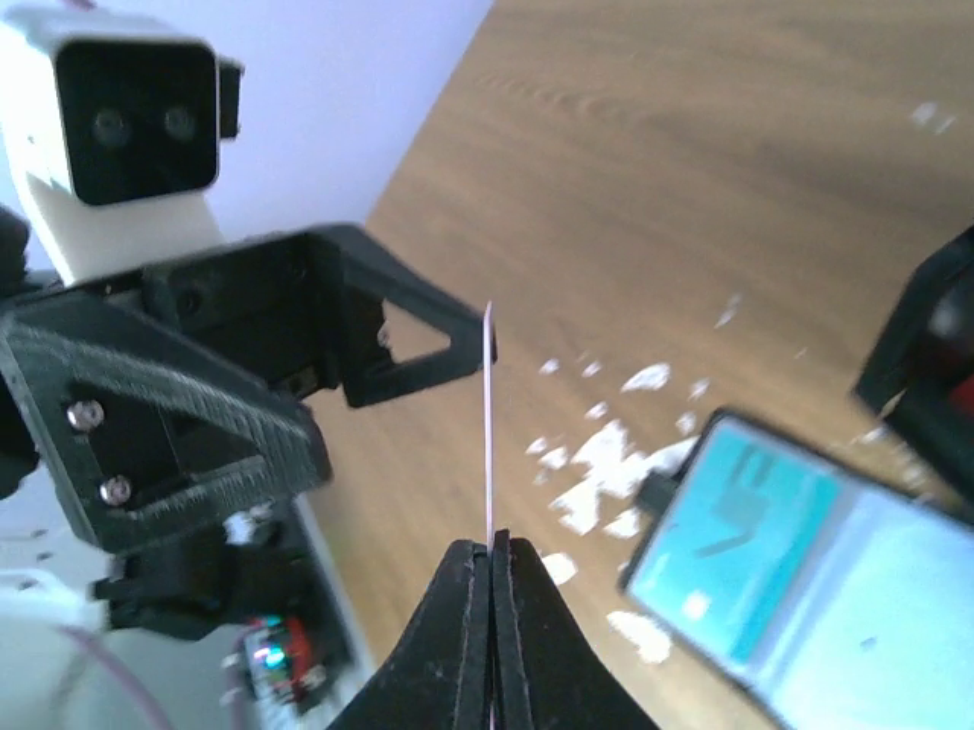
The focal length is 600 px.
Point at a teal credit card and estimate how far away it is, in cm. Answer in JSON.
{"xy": [719, 566], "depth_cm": 25.8}
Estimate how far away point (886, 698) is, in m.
0.205
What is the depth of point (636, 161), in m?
0.389
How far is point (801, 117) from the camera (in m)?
0.314
